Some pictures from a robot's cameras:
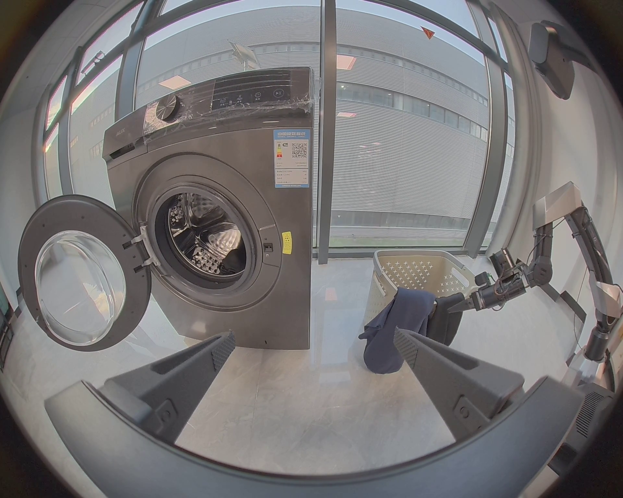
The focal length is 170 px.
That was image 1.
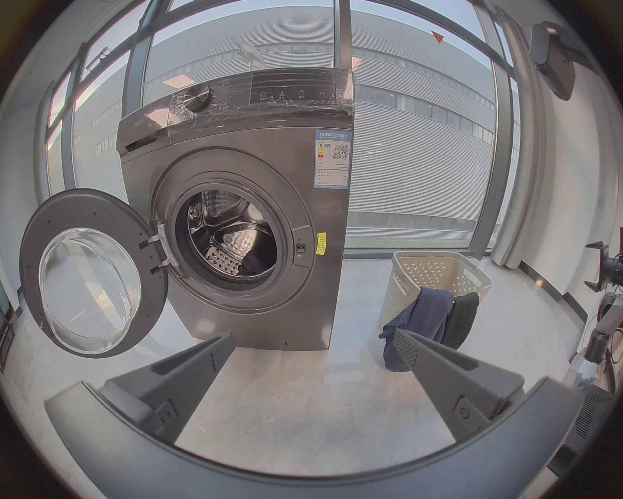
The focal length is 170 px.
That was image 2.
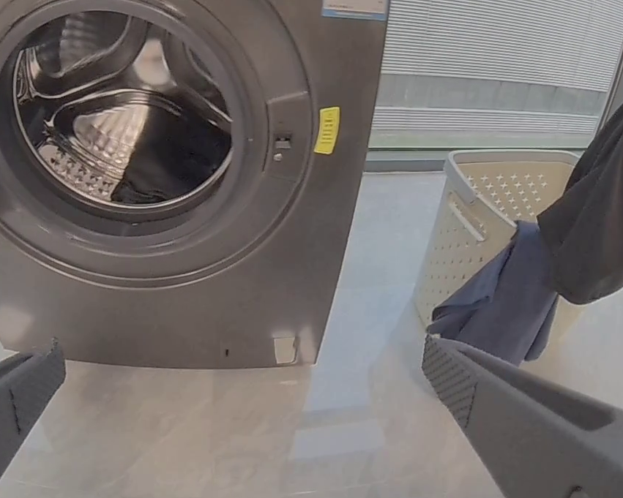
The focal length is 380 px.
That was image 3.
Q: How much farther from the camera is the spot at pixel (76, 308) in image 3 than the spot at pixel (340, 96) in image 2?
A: 29.2 cm
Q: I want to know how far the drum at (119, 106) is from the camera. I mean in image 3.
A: ~59.9 cm
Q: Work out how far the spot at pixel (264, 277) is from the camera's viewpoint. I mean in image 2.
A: ~48.5 cm
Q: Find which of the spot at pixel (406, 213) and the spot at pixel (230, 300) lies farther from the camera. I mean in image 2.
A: the spot at pixel (406, 213)
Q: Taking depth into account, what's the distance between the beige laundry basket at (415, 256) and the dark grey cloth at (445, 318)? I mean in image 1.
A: ~28.6 cm
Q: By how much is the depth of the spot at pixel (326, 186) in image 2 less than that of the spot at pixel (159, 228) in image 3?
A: 15.0 cm
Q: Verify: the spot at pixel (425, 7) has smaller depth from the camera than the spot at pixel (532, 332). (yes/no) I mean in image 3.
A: no
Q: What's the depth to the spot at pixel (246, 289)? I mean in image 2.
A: ~45.9 cm
